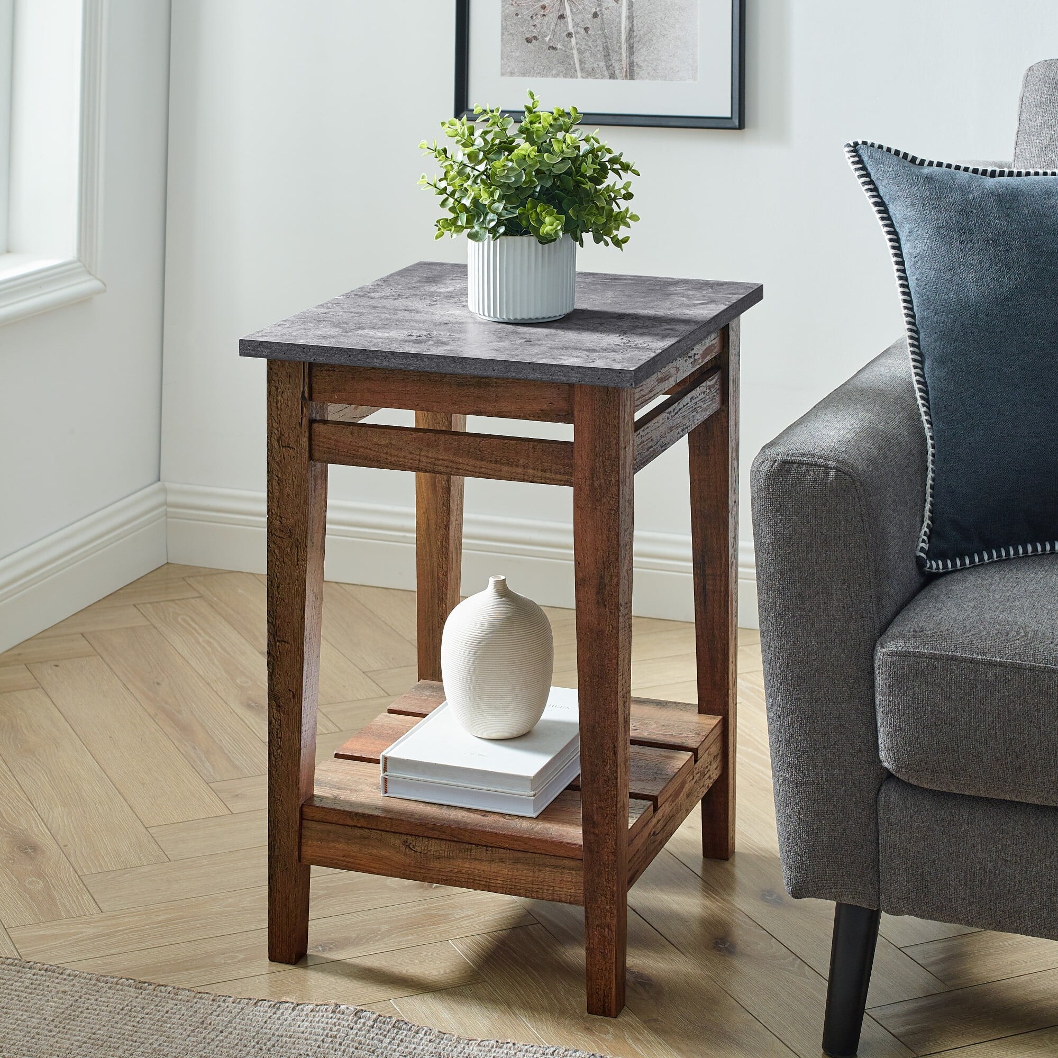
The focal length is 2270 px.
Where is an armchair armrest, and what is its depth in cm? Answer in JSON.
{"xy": [836, 614], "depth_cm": 194.5}
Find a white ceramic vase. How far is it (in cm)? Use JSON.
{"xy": [496, 661], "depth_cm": 214.5}
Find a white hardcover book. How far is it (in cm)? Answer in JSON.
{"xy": [479, 793], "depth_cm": 213.2}
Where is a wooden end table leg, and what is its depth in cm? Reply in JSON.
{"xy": [603, 674], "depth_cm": 203.3}
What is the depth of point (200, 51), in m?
3.186
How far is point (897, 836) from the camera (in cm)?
196.7
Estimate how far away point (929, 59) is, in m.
2.861
